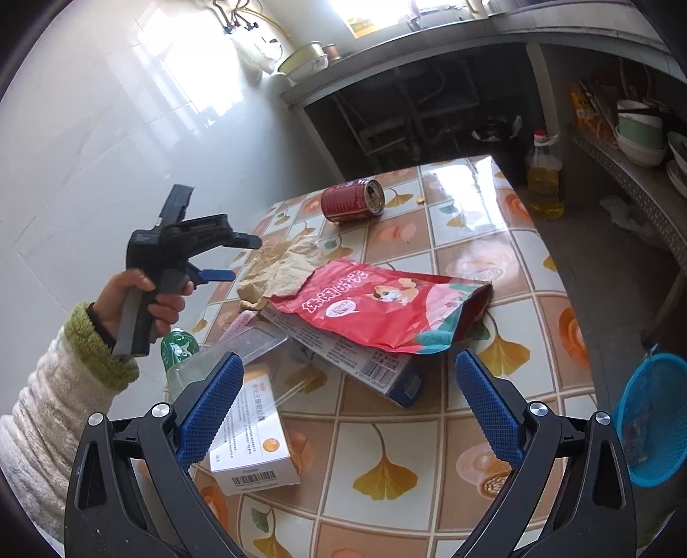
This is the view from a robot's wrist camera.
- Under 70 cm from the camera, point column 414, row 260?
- yep
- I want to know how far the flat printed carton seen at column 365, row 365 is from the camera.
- Depth: 20.0 cm.
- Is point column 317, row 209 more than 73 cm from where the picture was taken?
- nope
